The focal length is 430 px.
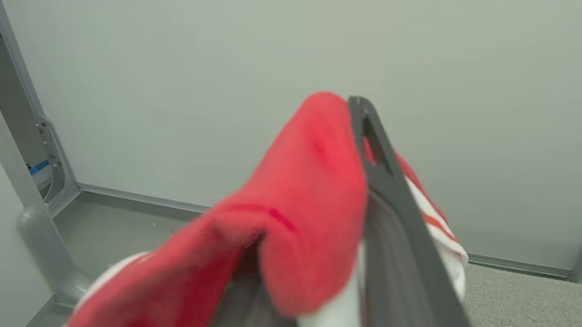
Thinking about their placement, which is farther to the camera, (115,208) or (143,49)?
(115,208)

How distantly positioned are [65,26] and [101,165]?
300 millimetres

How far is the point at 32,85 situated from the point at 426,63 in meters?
0.71

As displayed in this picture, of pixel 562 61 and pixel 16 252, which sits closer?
pixel 562 61

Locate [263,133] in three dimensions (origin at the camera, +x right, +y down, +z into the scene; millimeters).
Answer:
(-44, -51, 713)

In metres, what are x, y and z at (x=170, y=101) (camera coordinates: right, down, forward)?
(-0.202, -0.106, 0.735)

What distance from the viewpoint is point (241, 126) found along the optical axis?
71.9cm

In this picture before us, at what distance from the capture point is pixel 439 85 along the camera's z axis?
56.0 cm

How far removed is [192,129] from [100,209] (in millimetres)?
290

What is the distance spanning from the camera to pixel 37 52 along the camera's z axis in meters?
0.76

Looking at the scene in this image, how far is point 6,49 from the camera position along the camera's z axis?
75.3 cm

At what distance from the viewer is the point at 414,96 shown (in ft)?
1.91

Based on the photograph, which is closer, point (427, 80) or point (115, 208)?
point (427, 80)

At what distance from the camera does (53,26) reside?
71.1 centimetres

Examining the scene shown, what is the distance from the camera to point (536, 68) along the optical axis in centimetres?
50.3

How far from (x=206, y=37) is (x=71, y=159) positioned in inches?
18.43

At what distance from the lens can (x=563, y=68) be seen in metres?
0.49

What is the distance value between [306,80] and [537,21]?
1.030 feet

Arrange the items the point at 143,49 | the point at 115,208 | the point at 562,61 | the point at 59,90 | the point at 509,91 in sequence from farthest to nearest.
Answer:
the point at 115,208 > the point at 59,90 > the point at 143,49 > the point at 509,91 > the point at 562,61

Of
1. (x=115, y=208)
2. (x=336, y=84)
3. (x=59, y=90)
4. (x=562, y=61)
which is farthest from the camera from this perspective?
(x=115, y=208)

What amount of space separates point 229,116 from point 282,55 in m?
0.16

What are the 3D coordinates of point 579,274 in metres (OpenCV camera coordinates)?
(0.457, 0.178, 0.678)

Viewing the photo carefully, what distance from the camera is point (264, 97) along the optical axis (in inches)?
26.30
